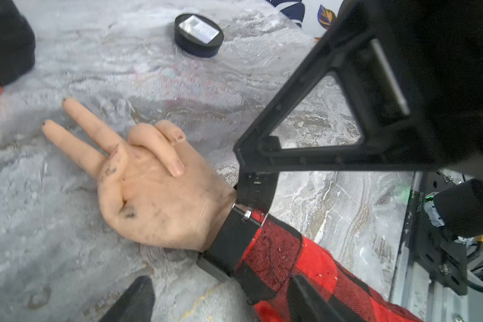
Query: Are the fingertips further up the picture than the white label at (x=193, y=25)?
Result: No.
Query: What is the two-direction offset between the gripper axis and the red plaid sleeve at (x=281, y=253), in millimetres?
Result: Go 42 mm right and 37 mm down.
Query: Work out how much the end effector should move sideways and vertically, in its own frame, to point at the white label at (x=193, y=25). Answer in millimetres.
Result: You'd move 44 mm left and 105 mm up.
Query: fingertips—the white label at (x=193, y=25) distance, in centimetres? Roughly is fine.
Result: Roughly 38 cm.
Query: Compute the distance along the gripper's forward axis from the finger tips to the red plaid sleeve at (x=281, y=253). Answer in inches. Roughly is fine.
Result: About 2 in along the axis.
